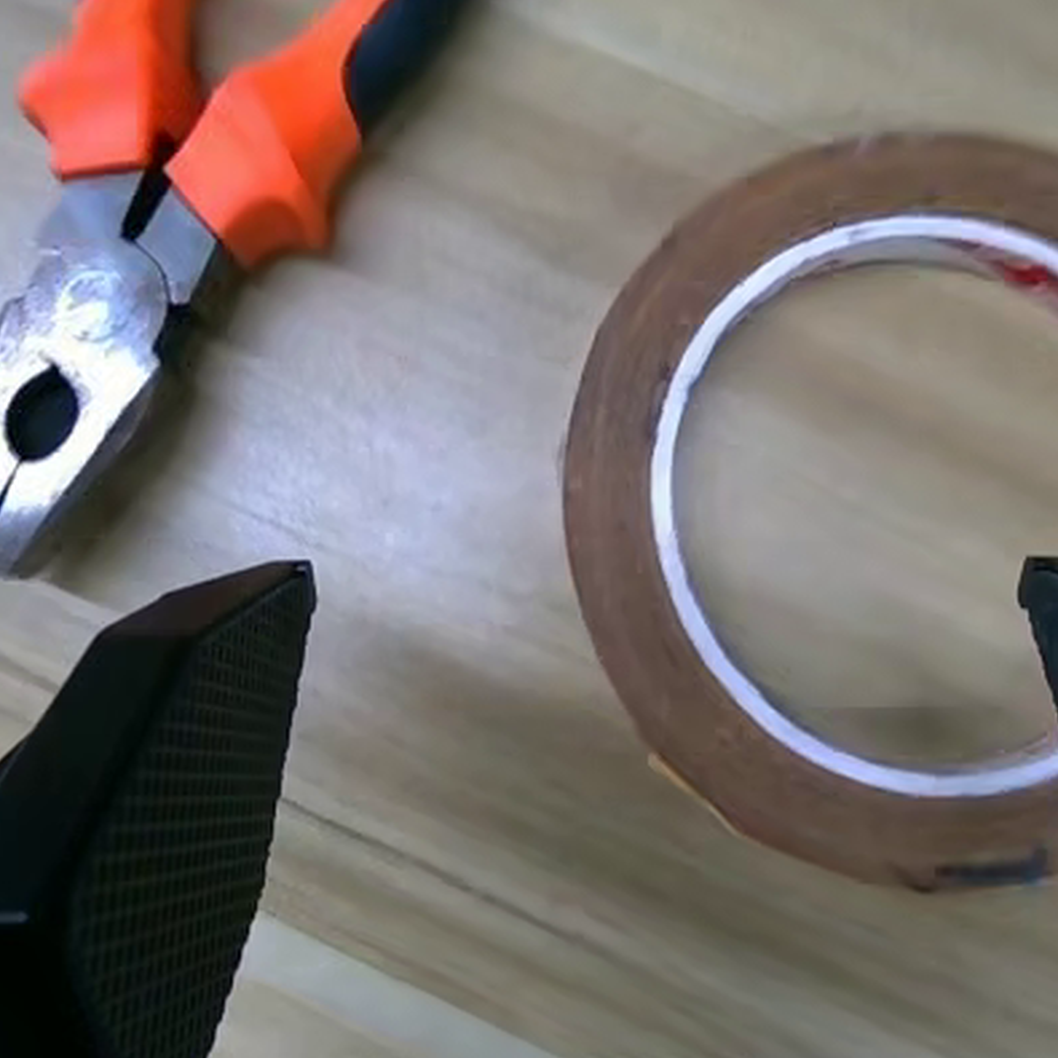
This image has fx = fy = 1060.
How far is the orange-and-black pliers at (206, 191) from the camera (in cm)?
14.0
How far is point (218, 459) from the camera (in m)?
0.148
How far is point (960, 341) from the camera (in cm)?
15.2
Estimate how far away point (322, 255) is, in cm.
15.2
